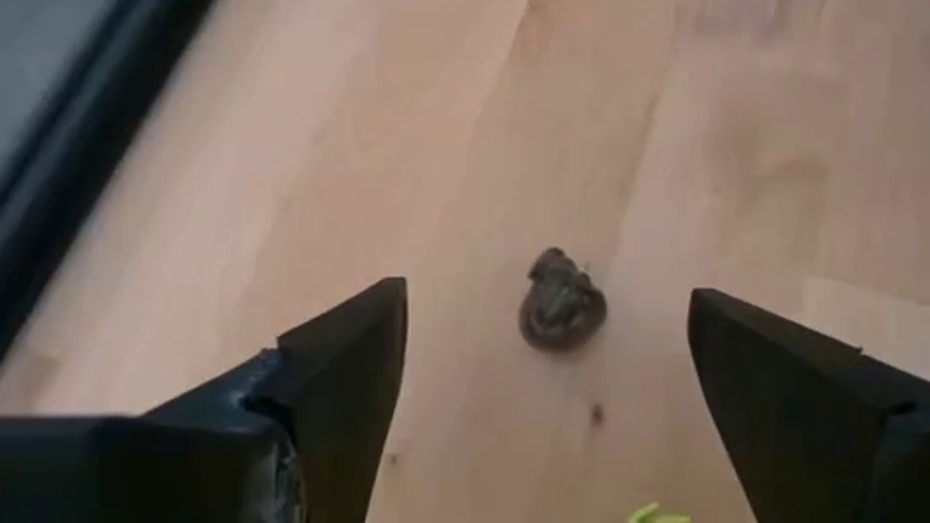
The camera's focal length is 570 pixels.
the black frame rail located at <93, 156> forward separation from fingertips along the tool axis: 8.0 centimeters
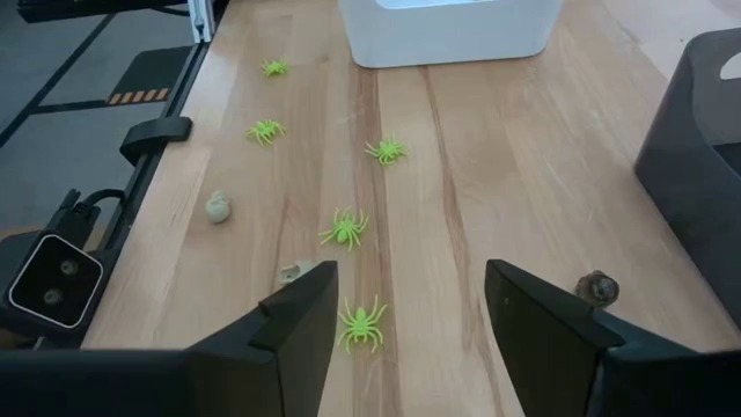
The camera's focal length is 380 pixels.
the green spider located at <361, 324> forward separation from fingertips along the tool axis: 7.4 centimeters
